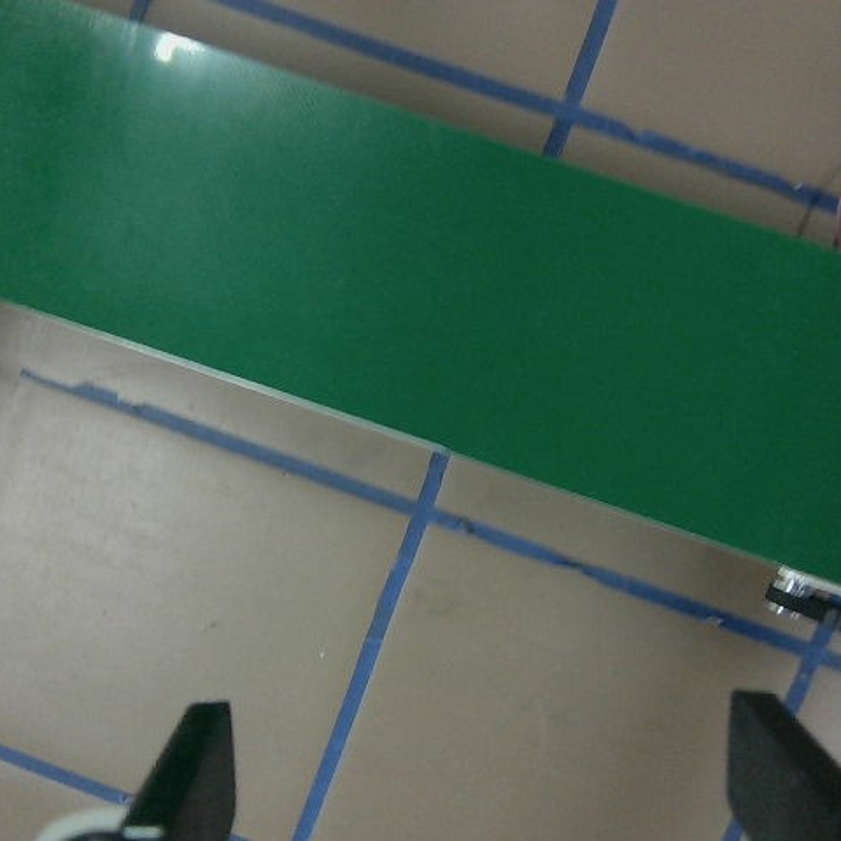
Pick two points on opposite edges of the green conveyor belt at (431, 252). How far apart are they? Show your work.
Real size ≈ 13.9 cm
Edges: (374, 421), (470, 138)
Apparent size = √((470 − 374)² + (421 − 138)²) = 299 px
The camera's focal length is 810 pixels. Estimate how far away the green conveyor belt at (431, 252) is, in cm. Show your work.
Depth = focal length × real size / apparent size = 810 × 13.9 / 299 = 37.7 cm
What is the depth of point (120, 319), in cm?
39.2
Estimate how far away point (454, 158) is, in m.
0.38
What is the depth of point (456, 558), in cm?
46.6
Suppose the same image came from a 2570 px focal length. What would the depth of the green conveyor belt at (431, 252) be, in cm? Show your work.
Depth = focal length × real size / apparent size = 2570 × 13.9 / 299 = 119.5 cm
